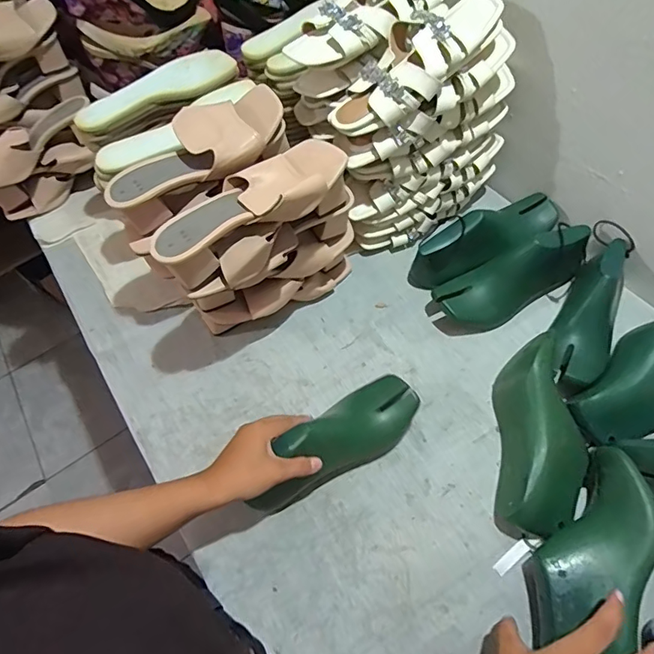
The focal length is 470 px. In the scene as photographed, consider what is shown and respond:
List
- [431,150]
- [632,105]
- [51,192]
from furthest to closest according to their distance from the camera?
[51,192] → [431,150] → [632,105]

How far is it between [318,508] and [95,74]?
30.62 inches

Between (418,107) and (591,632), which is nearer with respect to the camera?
(591,632)

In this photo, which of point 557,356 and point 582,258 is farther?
point 582,258

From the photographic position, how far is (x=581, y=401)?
0.59 metres

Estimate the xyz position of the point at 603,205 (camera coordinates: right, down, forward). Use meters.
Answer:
(0.377, -0.169, 0.648)

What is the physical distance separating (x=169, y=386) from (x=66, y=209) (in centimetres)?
40.1

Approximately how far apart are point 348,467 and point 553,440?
0.24 m

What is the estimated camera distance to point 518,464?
21.88 inches

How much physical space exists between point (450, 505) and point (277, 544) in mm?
205

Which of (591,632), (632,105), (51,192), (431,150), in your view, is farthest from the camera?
(51,192)

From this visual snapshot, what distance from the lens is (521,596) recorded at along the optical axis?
1.784ft

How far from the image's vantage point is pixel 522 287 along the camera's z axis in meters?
0.66

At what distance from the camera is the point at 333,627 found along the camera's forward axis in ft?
1.74

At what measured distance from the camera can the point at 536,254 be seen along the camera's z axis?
2.067 ft

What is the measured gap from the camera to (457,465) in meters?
0.61

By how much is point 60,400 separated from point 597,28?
4.981ft

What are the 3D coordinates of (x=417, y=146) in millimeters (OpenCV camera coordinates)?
(122, -243, 617)

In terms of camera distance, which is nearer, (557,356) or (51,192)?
(557,356)

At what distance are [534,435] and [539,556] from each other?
11.9cm

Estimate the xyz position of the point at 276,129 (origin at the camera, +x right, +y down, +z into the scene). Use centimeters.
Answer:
(-6.2, -24.1, 54.9)

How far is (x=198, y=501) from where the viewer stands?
0.47 meters

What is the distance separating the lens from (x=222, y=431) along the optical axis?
63.0cm
